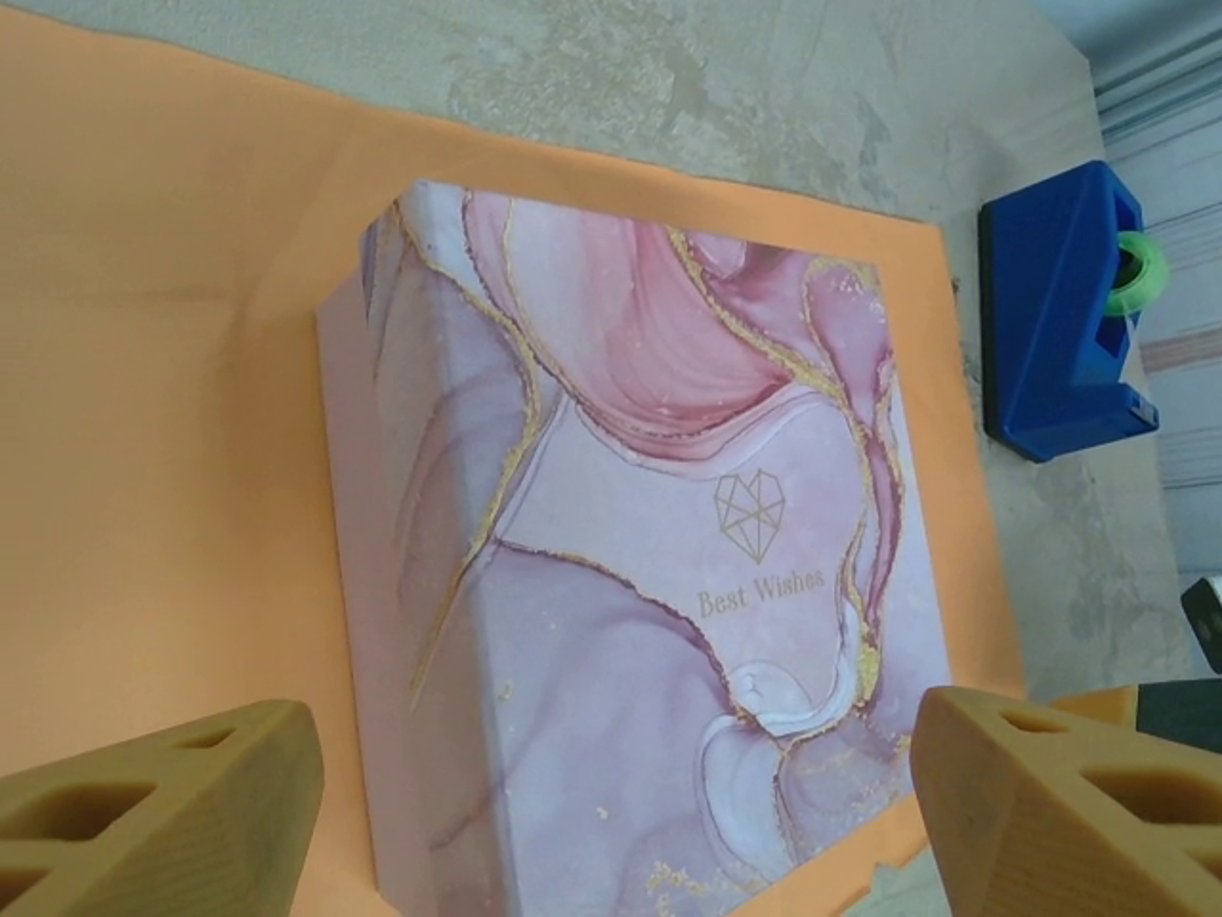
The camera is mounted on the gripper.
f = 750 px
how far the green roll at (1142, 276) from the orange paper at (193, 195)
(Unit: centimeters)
Approx. 44.0 centimeters.
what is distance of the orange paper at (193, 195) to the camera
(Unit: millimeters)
Approx. 174 millimeters.
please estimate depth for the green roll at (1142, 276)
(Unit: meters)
Approx. 0.389 meters.
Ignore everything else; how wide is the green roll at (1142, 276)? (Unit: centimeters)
Approx. 2.7 centimeters.
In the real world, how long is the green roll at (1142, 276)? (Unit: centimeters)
Approx. 4.1 centimeters.
